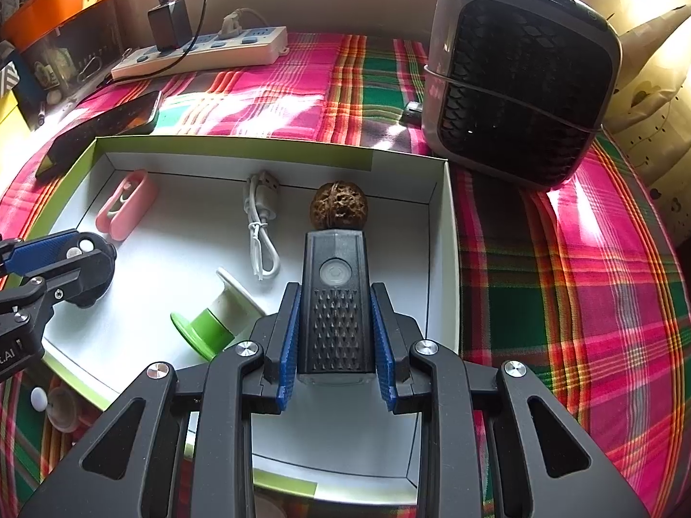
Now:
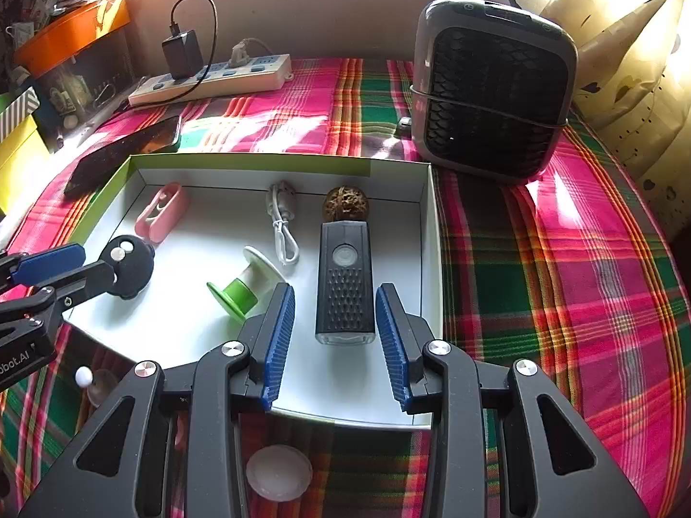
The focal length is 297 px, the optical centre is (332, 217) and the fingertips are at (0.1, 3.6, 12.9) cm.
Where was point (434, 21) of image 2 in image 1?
out of view
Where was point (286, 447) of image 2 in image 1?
[269, 502]
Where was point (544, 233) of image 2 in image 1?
[565, 251]
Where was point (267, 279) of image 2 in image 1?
[245, 313]
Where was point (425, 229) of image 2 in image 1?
[436, 240]
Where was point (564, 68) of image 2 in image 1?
[609, 62]
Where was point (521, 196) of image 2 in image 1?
[541, 205]
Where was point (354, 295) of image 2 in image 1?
[348, 323]
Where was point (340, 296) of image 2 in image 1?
[329, 325]
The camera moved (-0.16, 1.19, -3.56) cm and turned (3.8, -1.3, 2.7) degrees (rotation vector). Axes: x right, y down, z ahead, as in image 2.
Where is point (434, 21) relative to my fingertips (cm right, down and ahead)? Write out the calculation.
Match in image 1: out of view, so can't triangulate
Depth: about 15.1 cm
Right of the camera: about 6.5 cm
Down from the camera: about -12.4 cm
Offset = (right, down, depth) - fingertips = (6.5, -12.4, 15.1) - (0.1, 3.6, 12.9) = (6.4, -16.0, 2.2) cm
Would the fingertips close on that exact spot? no
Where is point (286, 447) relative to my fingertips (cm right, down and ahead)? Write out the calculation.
Match in image 1: (269, 502)
Lens distortion: too large to triangulate
Depth: about 9.7 cm
Right of the camera: about -2.0 cm
Down from the camera: about 9.8 cm
Offset = (right, down, depth) - fingertips = (-2.0, 9.8, 9.7) - (0.1, 3.6, 12.9) = (-2.1, 6.2, -3.2) cm
Would the fingertips close on that exact spot? no
